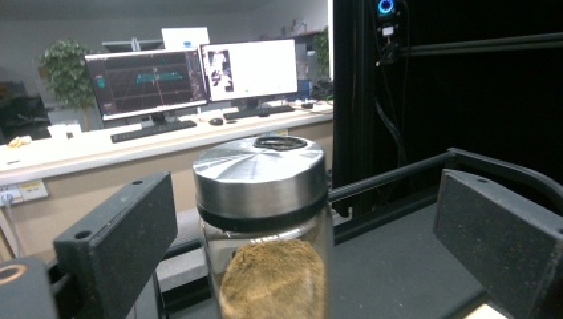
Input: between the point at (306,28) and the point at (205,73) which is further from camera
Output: the point at (306,28)
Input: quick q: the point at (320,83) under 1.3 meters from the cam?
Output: no
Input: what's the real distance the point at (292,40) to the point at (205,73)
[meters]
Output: 0.61 meters
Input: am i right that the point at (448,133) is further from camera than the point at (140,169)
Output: no
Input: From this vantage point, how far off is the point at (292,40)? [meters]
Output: 1.90 meters
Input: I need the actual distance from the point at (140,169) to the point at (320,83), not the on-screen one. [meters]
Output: 1.38 meters
